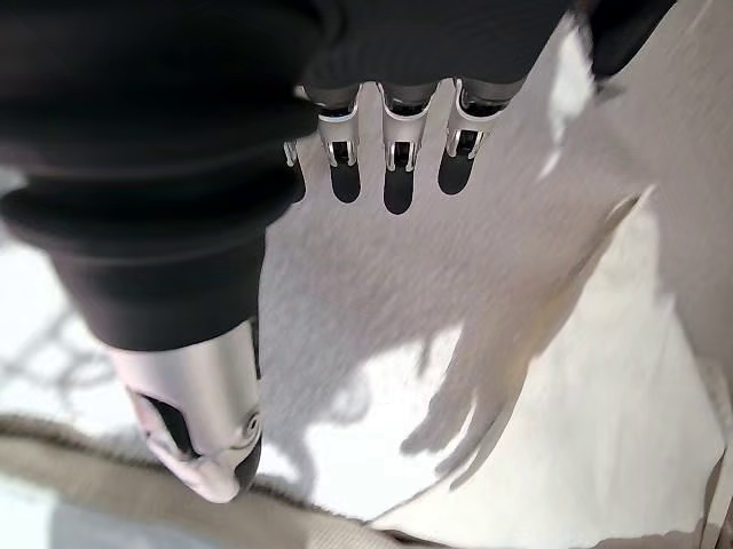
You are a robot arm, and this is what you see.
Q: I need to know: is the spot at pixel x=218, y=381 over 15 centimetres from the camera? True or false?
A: false
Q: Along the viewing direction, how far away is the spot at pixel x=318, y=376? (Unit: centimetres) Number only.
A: 22.9
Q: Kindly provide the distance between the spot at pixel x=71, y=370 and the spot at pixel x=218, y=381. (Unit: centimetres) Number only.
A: 17.8
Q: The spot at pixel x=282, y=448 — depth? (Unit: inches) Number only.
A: 9.5
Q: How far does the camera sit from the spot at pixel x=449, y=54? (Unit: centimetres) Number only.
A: 6.6
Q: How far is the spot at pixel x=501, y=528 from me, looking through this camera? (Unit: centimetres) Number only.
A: 30.2
